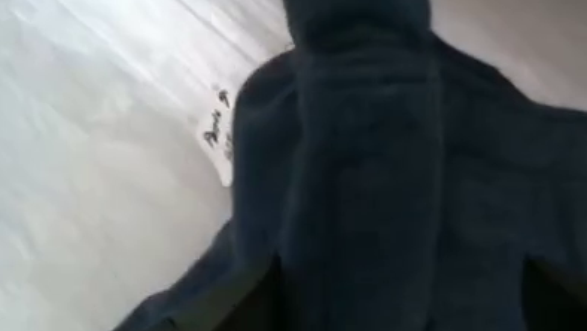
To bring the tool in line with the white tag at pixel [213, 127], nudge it left.
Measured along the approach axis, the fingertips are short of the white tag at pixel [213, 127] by 0.140 meters.
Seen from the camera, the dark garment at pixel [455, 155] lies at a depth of 0.219 meters.
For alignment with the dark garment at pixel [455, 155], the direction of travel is right.
